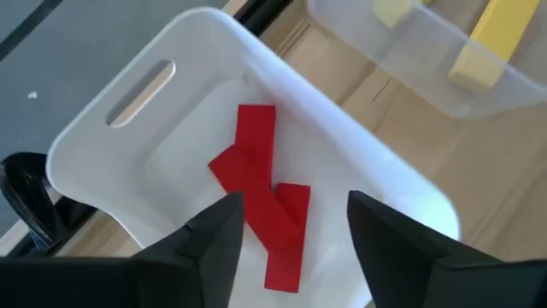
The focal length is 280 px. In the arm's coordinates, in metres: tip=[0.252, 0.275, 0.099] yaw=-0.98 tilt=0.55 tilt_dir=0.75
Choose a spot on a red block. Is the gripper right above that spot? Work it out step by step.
Red block: at (274, 227)
Where the gripper would land: (303, 207)
Offset right in the picture ≈ -0.020 m
Offset up in the picture ≈ -0.013 m
Picture right, in the arm's axes = (cos(yaw), sin(yaw)) = (cos(-0.98), sin(-0.98)) = (0.557, -0.830)
Picture up, in the arm's axes = (-sin(yaw), cos(yaw)) = (0.830, 0.557)
Move = offset right × picture right + offset up × picture up = -0.020 × (0.557, -0.830) + (-0.013) × (0.830, 0.557) = (-0.022, 0.009) m
Goal = tip + move = (0.252, 0.275) + (-0.022, 0.009) = (0.230, 0.284) m
Length of the move = √((-0.022)² + 0.009²) = 0.024 m
Lined up (within 0.02 m)? 0.024 ≥ 0.02, so no
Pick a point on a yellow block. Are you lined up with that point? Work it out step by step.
Yellow block: at (477, 71)
Where the gripper would land: (303, 207)
Offset right in the picture ≈ 0.104 m
Offset up in the picture ≈ 0.077 m
Picture right, in the arm's axes = (cos(yaw), sin(yaw)) = (cos(-0.98), sin(-0.98)) = (0.557, -0.830)
Picture up, in the arm's axes = (-sin(yaw), cos(yaw)) = (0.830, 0.557)
Move = offset right × picture right + offset up × picture up = 0.104 × (0.557, -0.830) + 0.077 × (0.830, 0.557) = (0.122, -0.043) m
Goal = tip + move = (0.252, 0.275) + (0.122, -0.043) = (0.374, 0.232) m
Length of the move = √(0.122² + (-0.043)²) = 0.129 m
Lined up (within 0.02 m)? 0.129 ≥ 0.02, so no
